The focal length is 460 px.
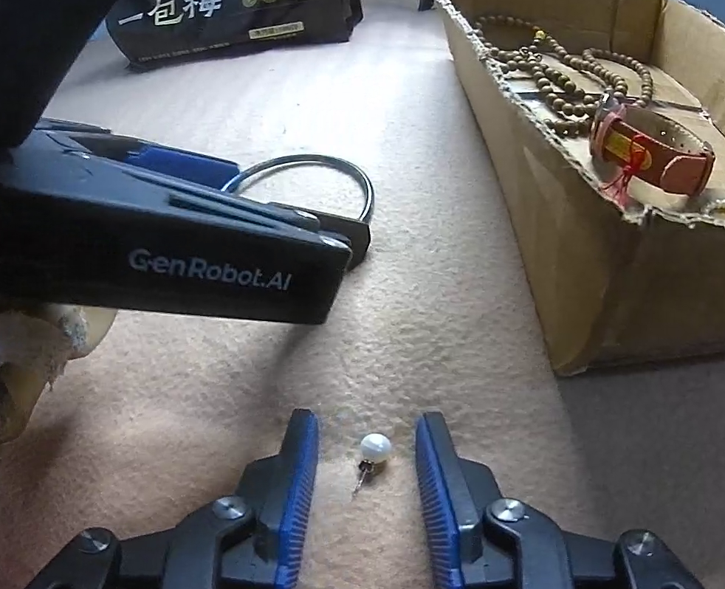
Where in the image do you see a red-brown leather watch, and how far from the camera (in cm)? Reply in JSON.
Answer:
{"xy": [660, 153], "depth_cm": 14.2}

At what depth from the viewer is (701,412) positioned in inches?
4.27

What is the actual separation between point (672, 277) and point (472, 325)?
0.069 metres

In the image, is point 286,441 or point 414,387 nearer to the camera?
point 286,441

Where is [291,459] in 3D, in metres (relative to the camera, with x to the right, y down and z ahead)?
(-0.016, 0.036, 0.095)

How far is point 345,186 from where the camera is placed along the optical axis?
0.193 metres

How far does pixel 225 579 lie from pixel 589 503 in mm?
92

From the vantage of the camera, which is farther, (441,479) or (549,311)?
(549,311)

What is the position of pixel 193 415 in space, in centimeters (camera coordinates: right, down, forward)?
(-5.3, 3.8, 13.1)

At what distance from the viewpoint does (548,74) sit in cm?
22.7

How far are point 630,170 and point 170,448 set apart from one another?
7.58 inches

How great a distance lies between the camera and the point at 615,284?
0.085 metres

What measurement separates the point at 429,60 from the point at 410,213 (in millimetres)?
171

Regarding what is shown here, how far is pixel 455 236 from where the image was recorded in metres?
0.166

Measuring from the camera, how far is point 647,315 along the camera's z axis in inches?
3.68

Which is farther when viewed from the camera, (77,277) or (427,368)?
(427,368)

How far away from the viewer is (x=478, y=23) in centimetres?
25.8

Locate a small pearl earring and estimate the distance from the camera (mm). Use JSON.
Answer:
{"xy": [373, 446], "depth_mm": 115}

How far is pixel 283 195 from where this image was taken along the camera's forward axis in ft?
0.636
